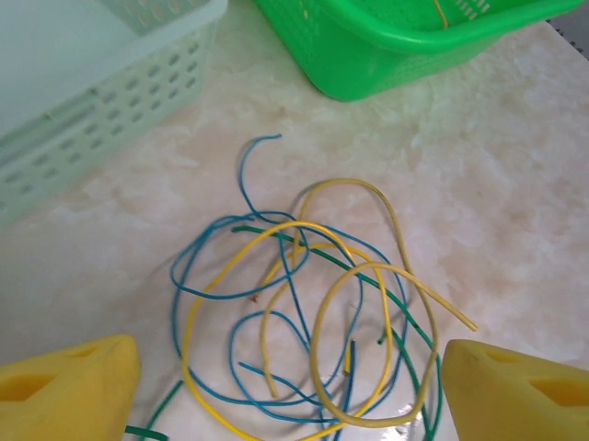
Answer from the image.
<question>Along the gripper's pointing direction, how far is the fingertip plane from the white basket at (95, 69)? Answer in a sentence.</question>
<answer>For the fingertips to be even with the white basket at (95, 69), the arm must advance 10.2 centimetres.</answer>
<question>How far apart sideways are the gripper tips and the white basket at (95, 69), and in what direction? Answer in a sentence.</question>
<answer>The horizontal offset in the image from the tool tip to the white basket at (95, 69) is 8.7 centimetres to the left.</answer>
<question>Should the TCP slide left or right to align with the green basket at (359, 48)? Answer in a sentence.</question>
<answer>Aligning the TCP with the green basket at (359, 48) requires a shift to the right.</answer>
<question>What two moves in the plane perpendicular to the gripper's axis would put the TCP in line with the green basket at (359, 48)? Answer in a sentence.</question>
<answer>In the gripper's frame, pointing the fingers straight at the green basket at (359, 48) calls for a shift of 4.3 centimetres to the right and 7.2 centimetres up.</answer>
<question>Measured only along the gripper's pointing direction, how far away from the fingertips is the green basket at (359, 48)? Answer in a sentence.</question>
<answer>Moving straight along its axis, the tool tip reaches the level of the green basket at (359, 48) after 18.4 centimetres.</answer>
